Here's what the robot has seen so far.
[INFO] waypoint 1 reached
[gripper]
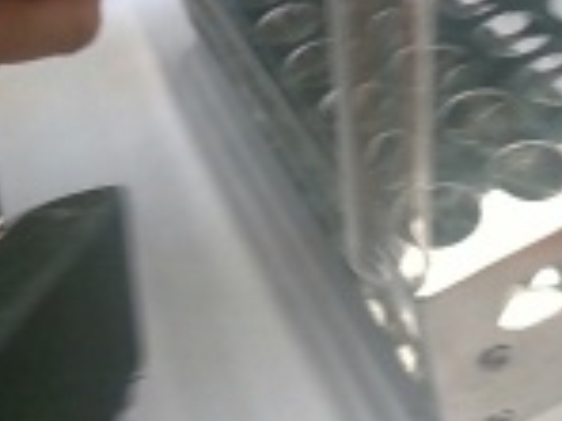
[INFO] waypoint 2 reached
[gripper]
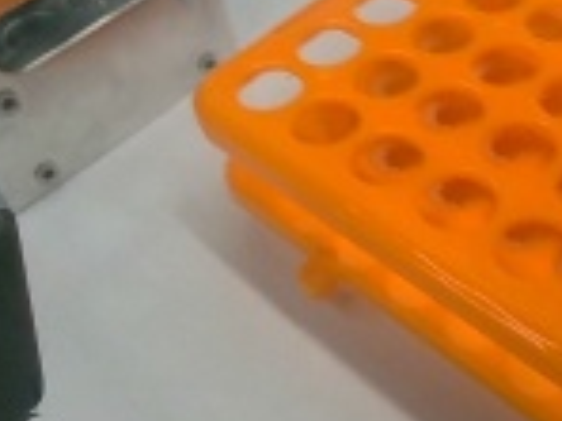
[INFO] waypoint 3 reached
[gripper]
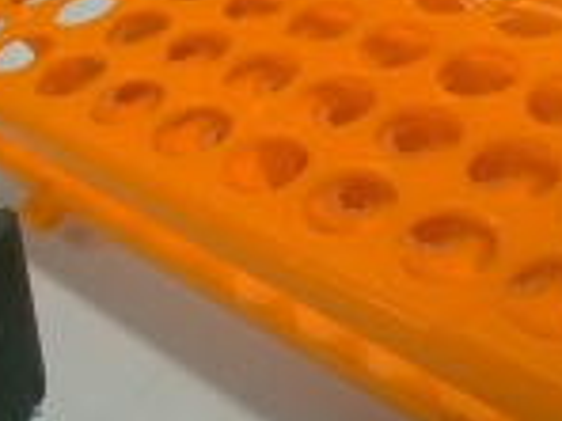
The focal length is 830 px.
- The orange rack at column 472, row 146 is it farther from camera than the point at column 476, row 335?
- yes
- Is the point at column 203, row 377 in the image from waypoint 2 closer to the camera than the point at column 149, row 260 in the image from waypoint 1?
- yes
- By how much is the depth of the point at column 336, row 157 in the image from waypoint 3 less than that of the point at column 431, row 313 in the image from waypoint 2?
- 2.7 centimeters
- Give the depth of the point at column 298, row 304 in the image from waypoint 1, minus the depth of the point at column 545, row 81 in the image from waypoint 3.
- 9.9 centimeters
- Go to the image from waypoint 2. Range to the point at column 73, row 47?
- approximately 27.3 centimeters
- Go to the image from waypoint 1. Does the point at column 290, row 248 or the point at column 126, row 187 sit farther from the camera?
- the point at column 126, row 187
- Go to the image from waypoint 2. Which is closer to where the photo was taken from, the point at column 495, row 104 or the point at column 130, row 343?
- the point at column 495, row 104
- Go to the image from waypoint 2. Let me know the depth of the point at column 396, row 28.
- approximately 23.3 centimeters
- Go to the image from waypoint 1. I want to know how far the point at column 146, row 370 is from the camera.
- approximately 26.5 centimeters
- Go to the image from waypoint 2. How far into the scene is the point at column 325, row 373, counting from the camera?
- approximately 22.0 centimeters
